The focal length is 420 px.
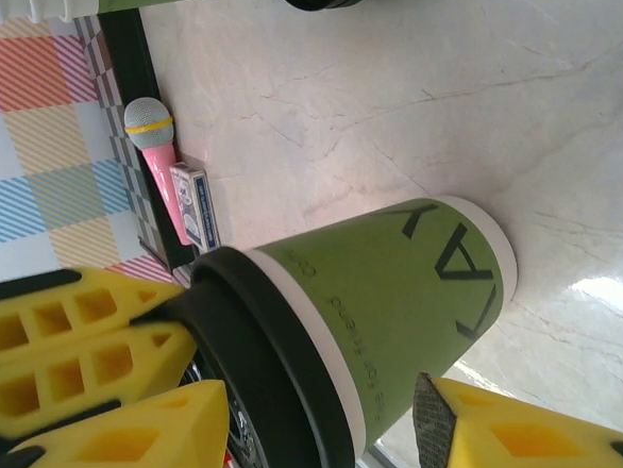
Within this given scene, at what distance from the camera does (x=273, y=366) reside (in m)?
0.109

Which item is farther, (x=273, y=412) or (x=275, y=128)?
(x=275, y=128)

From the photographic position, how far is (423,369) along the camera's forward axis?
13.1cm

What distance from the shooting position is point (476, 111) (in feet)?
0.539

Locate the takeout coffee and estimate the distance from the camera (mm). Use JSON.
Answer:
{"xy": [406, 285], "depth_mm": 133}

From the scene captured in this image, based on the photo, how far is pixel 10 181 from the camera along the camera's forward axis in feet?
1.919

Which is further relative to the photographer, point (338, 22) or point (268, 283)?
point (338, 22)

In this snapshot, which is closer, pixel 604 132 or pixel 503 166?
pixel 604 132

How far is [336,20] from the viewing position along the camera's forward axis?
21.4cm

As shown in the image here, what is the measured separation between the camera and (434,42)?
171 millimetres

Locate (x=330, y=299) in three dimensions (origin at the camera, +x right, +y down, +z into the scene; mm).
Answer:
(5, 19, 119)

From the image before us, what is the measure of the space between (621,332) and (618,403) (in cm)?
3.0

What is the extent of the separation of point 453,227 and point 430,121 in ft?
0.177

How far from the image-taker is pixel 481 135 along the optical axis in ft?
0.543

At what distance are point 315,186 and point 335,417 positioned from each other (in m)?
0.187

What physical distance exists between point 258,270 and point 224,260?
0.011m

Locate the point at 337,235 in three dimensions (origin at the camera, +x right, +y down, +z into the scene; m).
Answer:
(0.009, 0.001, 0.142)

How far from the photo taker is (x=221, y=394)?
88 mm
